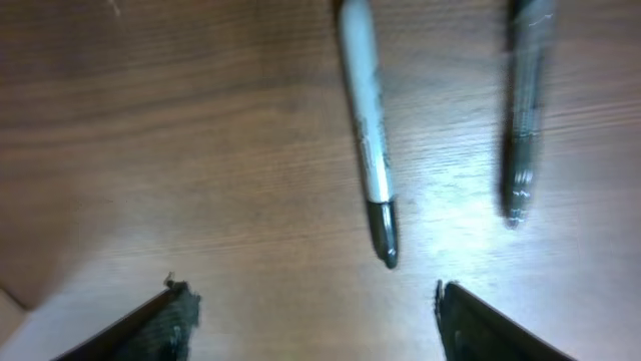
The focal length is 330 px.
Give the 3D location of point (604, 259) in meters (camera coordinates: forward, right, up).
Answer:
(0.194, 0.173, -0.048)

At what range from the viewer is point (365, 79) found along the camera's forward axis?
131 mm

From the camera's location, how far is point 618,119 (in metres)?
0.146

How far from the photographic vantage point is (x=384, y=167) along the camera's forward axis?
5.84 inches

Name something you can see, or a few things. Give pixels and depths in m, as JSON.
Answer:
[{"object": "black marker", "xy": [366, 150], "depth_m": 0.146}, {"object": "dark pen", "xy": [521, 119], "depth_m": 0.140}]

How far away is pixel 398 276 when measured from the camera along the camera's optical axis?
7.94 inches

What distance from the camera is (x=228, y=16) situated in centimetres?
12.4

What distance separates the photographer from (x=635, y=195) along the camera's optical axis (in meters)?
0.169

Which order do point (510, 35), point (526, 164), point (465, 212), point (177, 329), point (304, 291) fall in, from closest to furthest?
point (177, 329), point (510, 35), point (526, 164), point (465, 212), point (304, 291)

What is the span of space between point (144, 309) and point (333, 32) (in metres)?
0.112

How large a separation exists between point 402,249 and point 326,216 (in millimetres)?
51

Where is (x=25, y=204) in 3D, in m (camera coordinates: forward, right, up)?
(0.172, -0.156, -0.013)

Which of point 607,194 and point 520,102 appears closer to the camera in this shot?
point 520,102

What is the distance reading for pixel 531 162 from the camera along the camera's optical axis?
0.490 feet

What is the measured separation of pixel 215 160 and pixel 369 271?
112 millimetres

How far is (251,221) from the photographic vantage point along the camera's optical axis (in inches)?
7.02

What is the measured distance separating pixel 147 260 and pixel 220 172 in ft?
0.268

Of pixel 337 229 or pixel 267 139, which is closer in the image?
pixel 267 139
